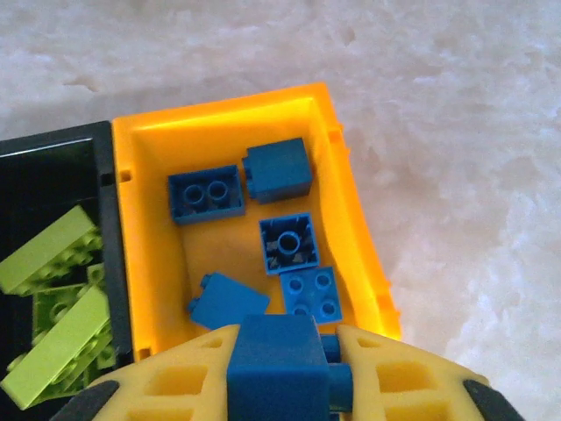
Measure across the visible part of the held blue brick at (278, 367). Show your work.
Physical size ~ 2.4 cm
Edge pixels: (228, 367), (349, 367)
Size in pixels = 349 - 228 = 121 px
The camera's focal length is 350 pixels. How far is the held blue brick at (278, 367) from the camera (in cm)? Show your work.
Distance = focal length * physical size / size in pixels = 350 * 2.4 / 121 = 6.9 cm
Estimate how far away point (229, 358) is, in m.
0.072
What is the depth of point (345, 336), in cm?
8.3
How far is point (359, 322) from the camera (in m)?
0.195
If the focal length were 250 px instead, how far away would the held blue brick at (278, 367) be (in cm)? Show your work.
Distance = focal length * physical size / size in pixels = 250 * 2.4 / 121 = 5.0 cm
